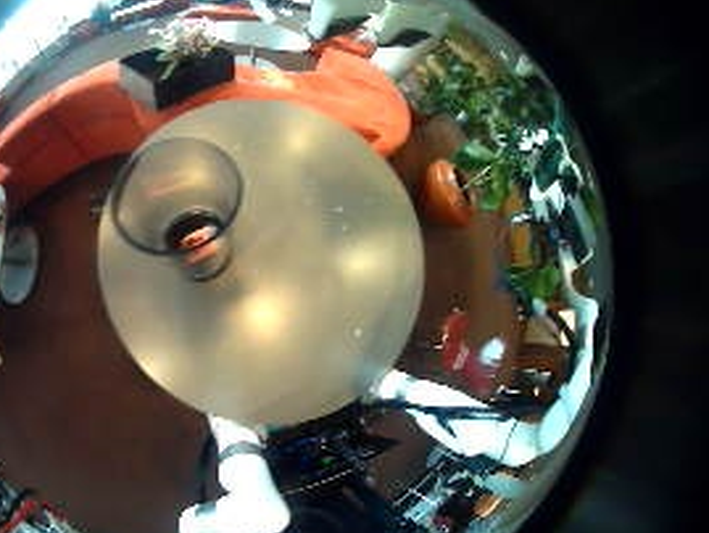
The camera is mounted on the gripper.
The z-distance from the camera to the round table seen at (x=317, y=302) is 44.4 cm.
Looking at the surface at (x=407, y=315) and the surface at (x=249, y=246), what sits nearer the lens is the surface at (x=249, y=246).
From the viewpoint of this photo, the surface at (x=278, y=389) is 35.7 cm away.
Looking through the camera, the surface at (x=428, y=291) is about 199.0 cm away.
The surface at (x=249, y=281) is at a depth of 35.4 cm.
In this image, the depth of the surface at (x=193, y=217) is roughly 22.8 cm.
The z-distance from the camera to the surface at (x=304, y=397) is 39.3 cm.
